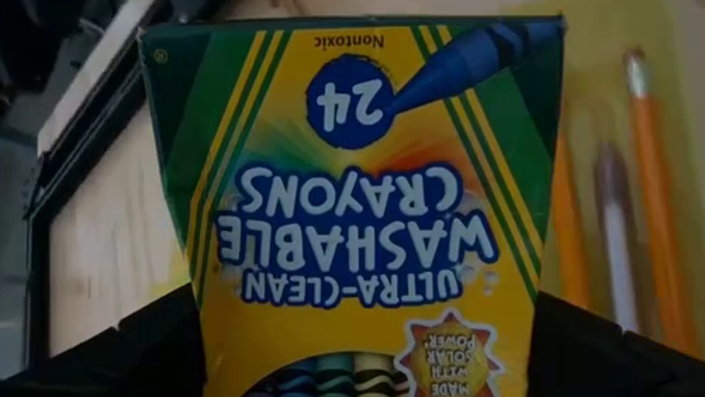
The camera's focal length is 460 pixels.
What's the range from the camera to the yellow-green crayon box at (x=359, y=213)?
Roughly 3.4 in.

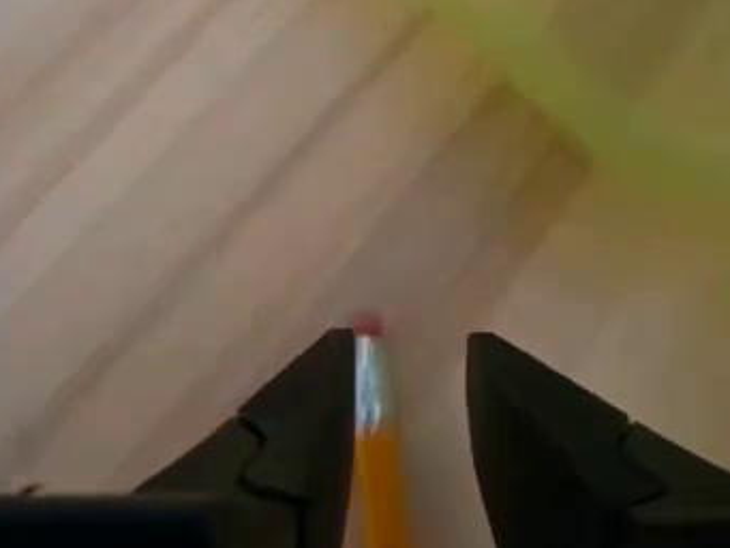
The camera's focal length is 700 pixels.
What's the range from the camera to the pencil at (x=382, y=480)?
Roughly 5.0 in.

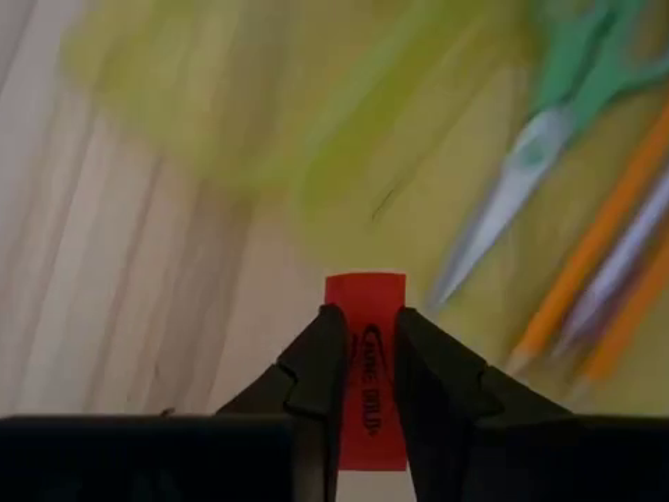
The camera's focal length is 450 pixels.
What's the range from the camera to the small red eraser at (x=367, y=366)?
Roughly 4.1 in.

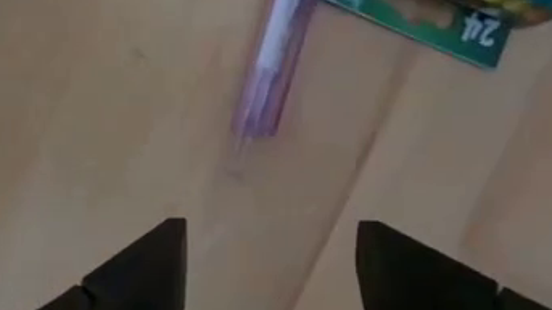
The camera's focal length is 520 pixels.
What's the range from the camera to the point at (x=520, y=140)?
Roughly 7.7 in.

